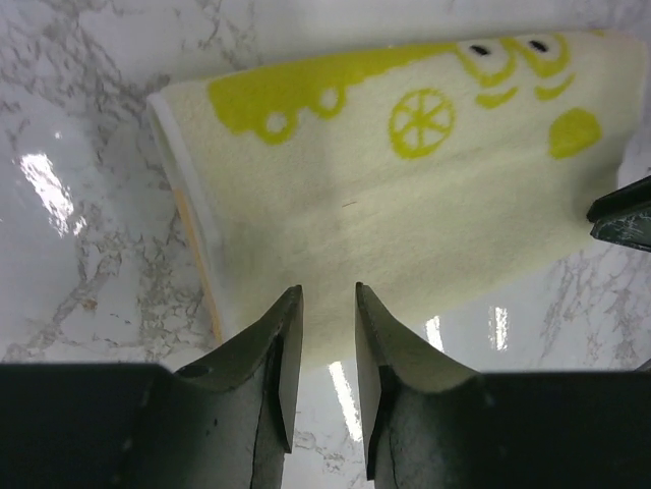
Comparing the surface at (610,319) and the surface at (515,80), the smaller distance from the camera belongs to the surface at (515,80).
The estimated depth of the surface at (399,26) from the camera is 17.2 cm.
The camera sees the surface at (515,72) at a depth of 17.7 cm.
